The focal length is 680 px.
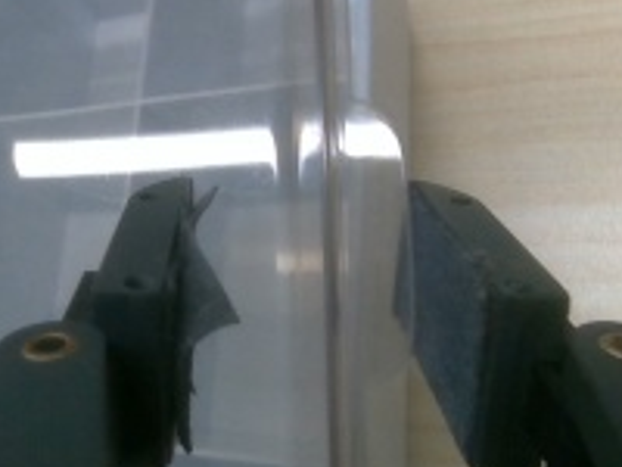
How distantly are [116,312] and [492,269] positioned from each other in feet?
0.143

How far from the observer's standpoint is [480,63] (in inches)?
7.88

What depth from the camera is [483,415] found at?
8.2 cm

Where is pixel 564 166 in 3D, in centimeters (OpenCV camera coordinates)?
(6.7, -1.8, 18.8)

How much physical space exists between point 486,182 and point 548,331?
12.0 cm

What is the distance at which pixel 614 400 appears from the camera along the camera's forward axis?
6.8cm

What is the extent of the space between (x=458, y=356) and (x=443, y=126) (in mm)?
124

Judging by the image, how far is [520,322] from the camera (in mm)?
78

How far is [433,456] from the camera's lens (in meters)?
0.183

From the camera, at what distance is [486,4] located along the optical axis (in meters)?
0.202

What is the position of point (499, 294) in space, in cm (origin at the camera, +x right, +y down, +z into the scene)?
(2.1, 0.7, 7.9)

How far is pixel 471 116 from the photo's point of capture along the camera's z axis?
0.650 ft

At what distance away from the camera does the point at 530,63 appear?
0.640 ft

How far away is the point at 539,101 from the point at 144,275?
0.148 meters

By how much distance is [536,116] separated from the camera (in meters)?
0.192

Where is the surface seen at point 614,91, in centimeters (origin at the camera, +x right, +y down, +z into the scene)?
(8.0, -3.8, 18.7)
